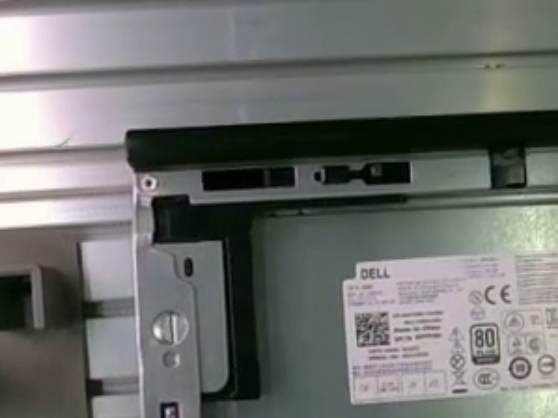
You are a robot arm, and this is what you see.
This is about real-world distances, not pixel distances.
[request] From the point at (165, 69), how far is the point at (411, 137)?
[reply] About 20.2 cm.
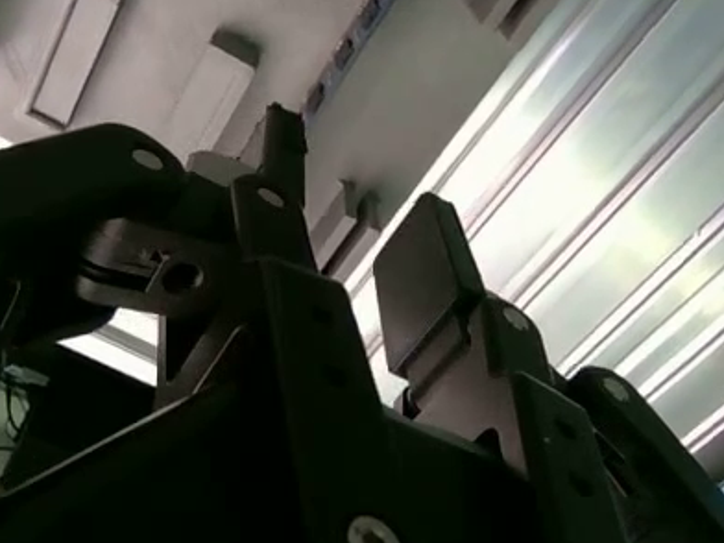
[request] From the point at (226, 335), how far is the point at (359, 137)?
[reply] About 17.4 cm.
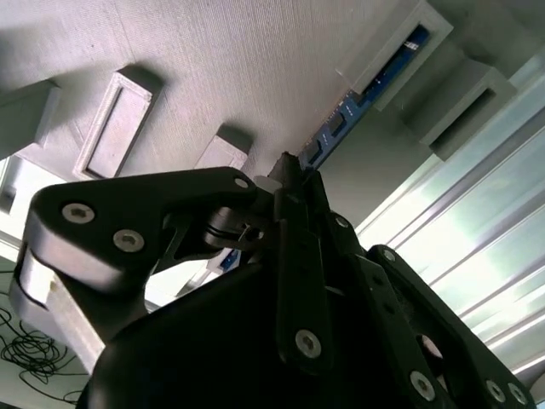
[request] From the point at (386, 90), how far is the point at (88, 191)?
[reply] About 10.3 cm.
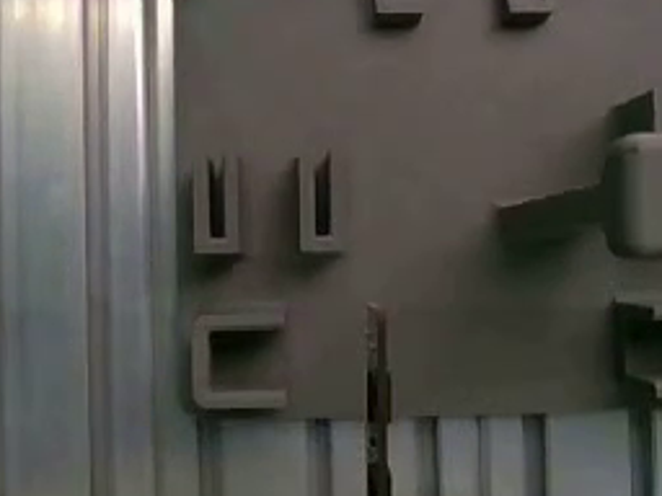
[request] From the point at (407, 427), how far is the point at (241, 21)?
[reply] About 16.0 cm.
